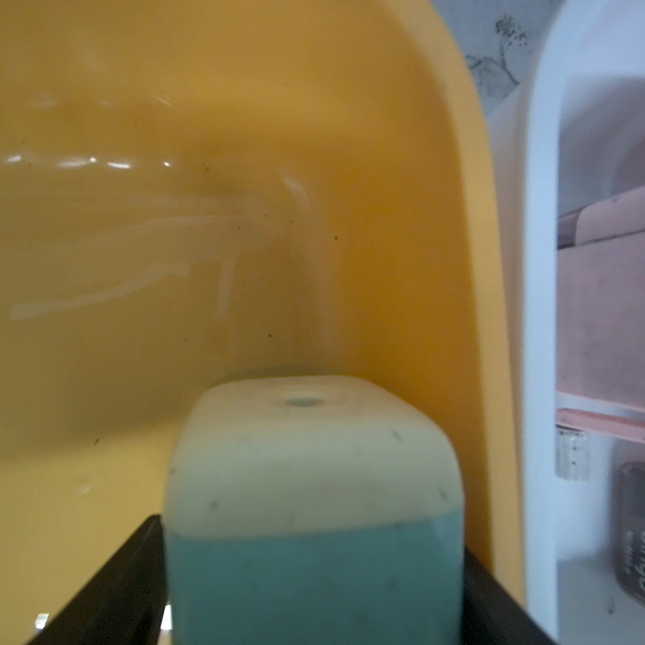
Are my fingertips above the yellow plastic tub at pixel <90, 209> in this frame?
no
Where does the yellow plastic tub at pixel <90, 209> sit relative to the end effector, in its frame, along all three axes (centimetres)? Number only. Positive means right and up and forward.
(-6.5, 6.7, 6.0)
